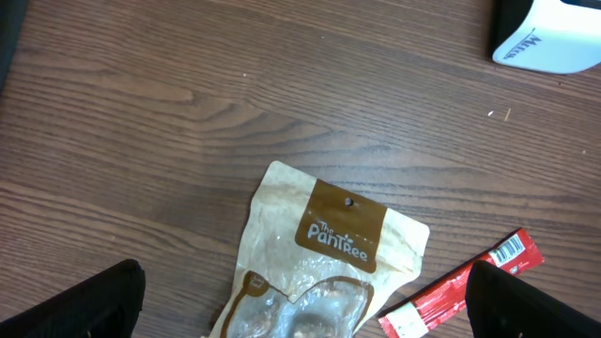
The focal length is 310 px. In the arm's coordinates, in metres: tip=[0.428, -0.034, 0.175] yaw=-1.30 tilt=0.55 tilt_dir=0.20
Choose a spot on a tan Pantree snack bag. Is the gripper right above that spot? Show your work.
Tan Pantree snack bag: at (331, 253)
Going straight down, the gripper lands at: (291, 228)
Offset right in the image ~ 0.031 m
Offset up in the image ~ -0.019 m
Image right, in the arm's axes = (cos(yaw), sin(yaw)) = (cos(-1.30), sin(-1.30)) = (0.267, -0.964)
Image up, in the arm's axes = (-sin(yaw), cos(yaw)) = (0.964, 0.267)
Move = offset right * image right + offset up * image up = 0.031 * (0.267, -0.964) + (-0.019) * (0.964, 0.267) = (-0.010, -0.035) m
Goal = tip + move = (0.428, -0.034) + (-0.010, -0.035) = (0.418, -0.069) m
Distance to move = sqrt((-0.010)**2 + (-0.035)**2) = 0.036 m
Lined up (within 0.02 m)? 0.036 >= 0.02, so no
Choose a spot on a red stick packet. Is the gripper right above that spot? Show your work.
Red stick packet: at (437, 303)
Going straight down, the gripper lands at: (291, 228)
Offset right in the image ~ 0.129 m
Offset up in the image ~ -0.067 m
Image right, in the arm's axes = (cos(yaw), sin(yaw)) = (cos(-1.30), sin(-1.30)) = (0.267, -0.964)
Image up, in the arm's axes = (-sin(yaw), cos(yaw)) = (0.964, 0.267)
Move = offset right * image right + offset up * image up = 0.129 * (0.267, -0.964) + (-0.067) * (0.964, 0.267) = (-0.030, -0.142) m
Goal = tip + move = (0.428, -0.034) + (-0.030, -0.142) = (0.398, -0.176) m
Distance to move = sqrt((-0.030)**2 + (-0.142)**2) = 0.145 m
Lined up (within 0.02 m)? 0.145 >= 0.02, so no
